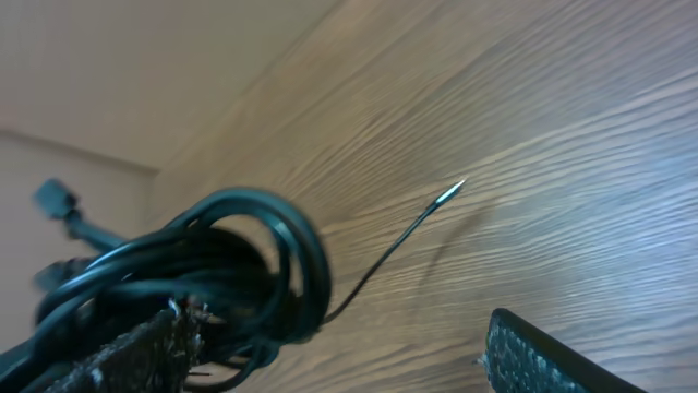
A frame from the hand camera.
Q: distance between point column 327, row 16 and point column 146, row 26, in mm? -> Around 316 mm.
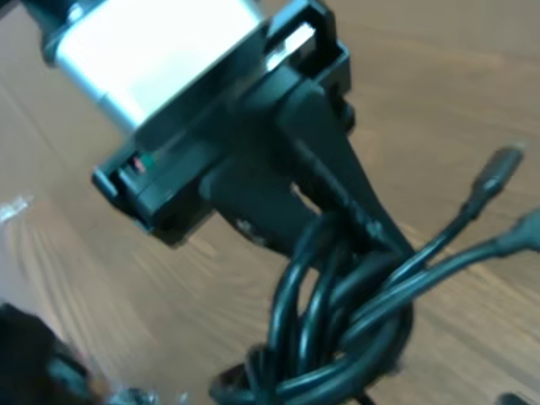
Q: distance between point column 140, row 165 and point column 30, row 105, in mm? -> Around 842 mm.
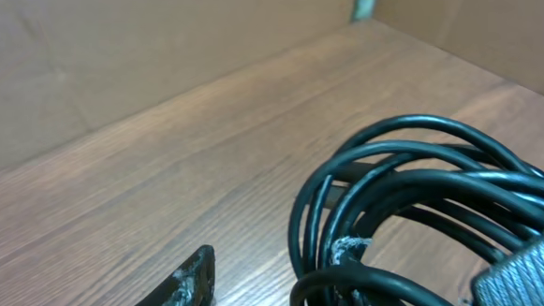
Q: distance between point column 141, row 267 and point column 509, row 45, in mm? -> Around 771 mm.
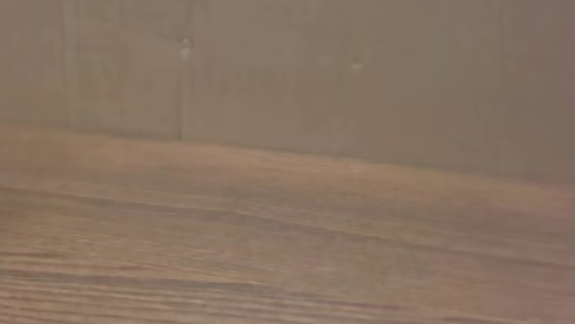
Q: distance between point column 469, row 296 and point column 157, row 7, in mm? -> Around 427 mm.
